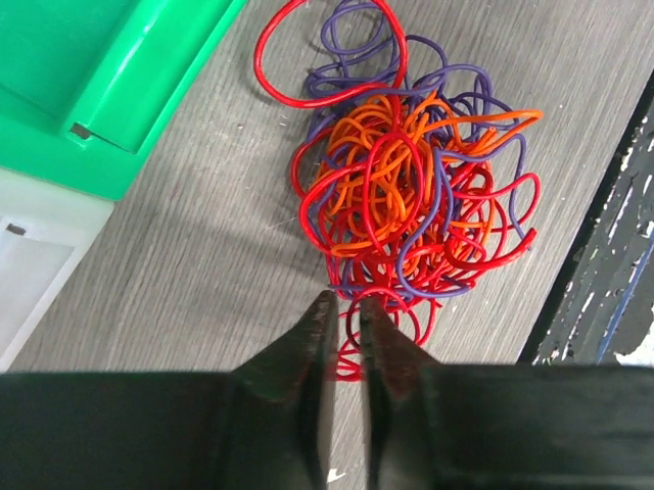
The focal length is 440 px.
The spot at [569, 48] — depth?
It's 22.6 cm away.
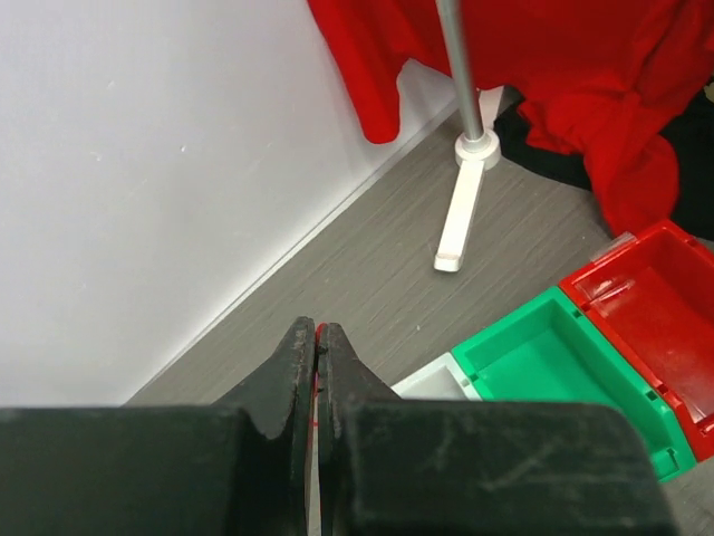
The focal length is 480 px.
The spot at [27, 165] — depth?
It's 42.5 cm away.
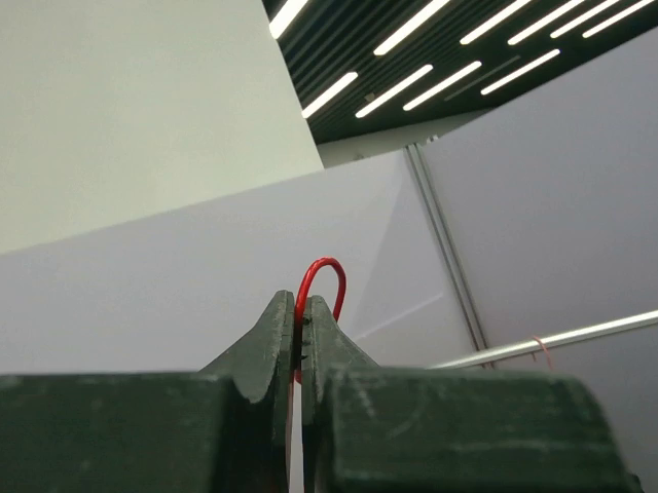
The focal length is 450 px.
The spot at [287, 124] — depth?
It's 116.0 cm away.
